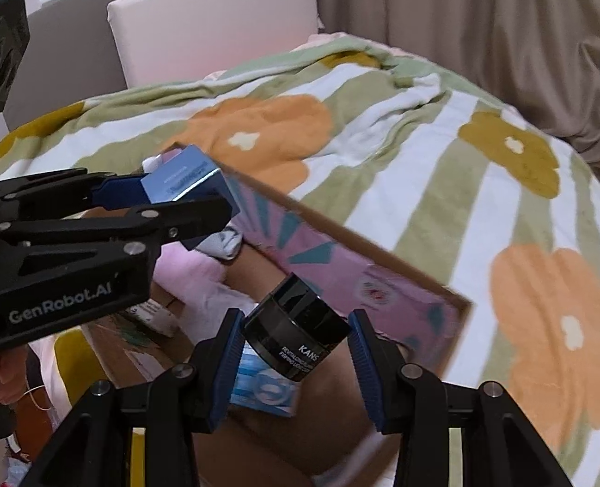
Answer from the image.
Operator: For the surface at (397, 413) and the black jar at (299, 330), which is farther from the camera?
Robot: the black jar at (299, 330)
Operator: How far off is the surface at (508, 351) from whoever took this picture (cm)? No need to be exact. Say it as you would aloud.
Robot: twenty-one centimetres
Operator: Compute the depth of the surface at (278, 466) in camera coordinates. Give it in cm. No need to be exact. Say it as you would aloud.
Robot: fifteen centimetres
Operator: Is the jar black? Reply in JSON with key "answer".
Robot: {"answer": "yes"}
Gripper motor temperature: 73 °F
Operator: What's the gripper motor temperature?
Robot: 73 °F
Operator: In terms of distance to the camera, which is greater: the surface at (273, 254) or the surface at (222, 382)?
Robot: the surface at (273, 254)
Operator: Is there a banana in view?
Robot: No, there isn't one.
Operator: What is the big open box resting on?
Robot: The big open box is on the striped, flowered bedding.
